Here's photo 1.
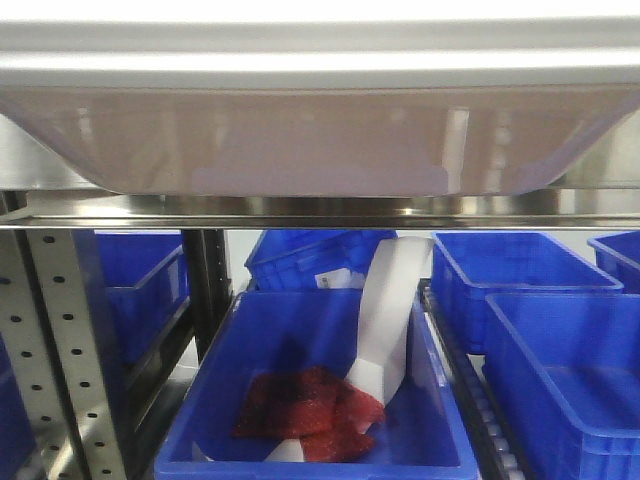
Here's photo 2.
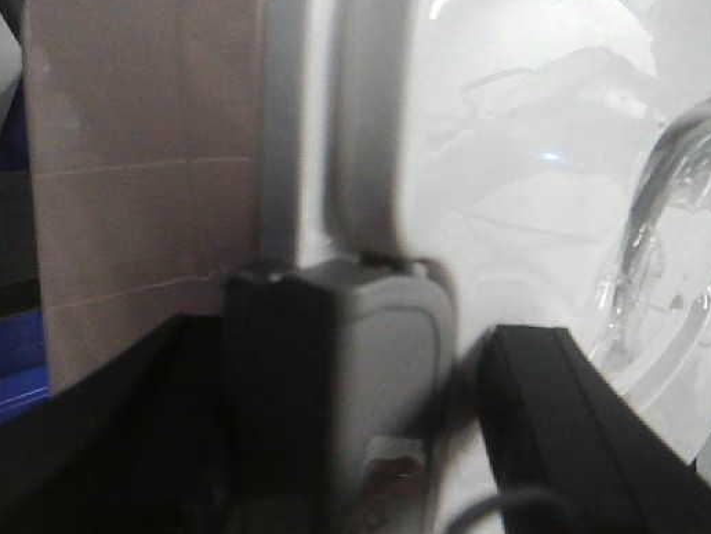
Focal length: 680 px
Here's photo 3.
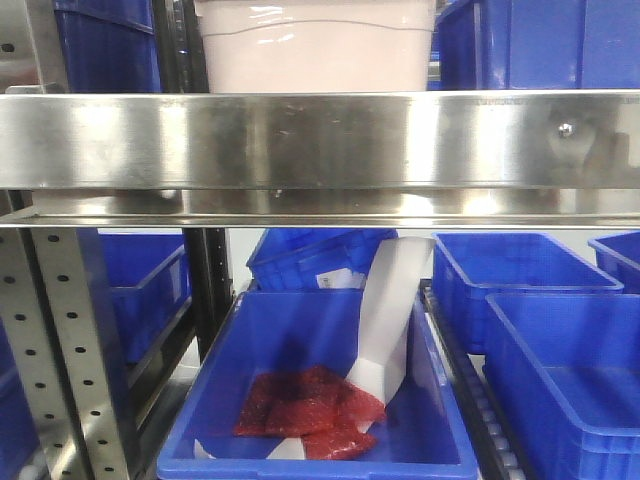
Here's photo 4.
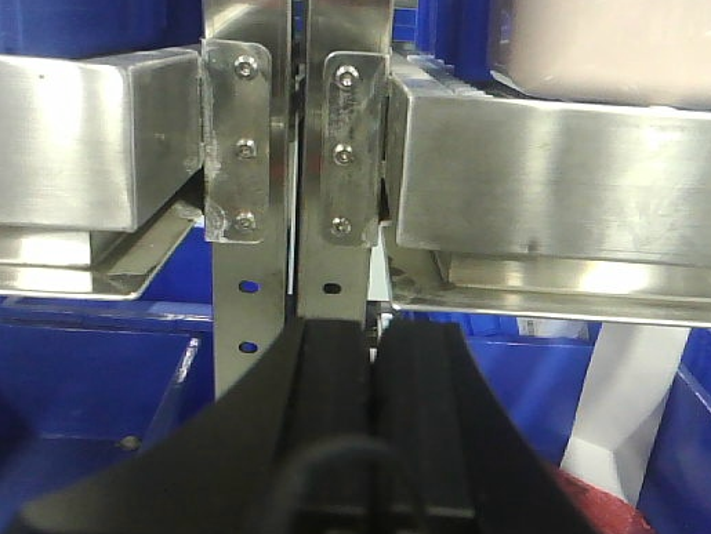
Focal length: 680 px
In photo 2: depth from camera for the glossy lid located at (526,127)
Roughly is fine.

11 cm

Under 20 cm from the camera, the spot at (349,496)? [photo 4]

Yes

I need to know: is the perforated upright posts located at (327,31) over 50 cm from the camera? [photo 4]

No

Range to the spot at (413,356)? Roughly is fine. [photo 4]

10 cm

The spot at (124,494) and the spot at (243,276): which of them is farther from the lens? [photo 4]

The spot at (243,276)

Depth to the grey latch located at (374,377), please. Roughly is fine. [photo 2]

9 cm

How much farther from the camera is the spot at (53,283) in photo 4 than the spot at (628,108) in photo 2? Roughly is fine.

18 cm

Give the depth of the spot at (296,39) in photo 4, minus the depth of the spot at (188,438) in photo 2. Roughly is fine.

29 cm

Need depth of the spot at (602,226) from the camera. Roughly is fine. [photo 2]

15 cm

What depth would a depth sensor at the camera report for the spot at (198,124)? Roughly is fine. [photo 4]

38 cm

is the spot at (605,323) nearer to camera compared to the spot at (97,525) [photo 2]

No

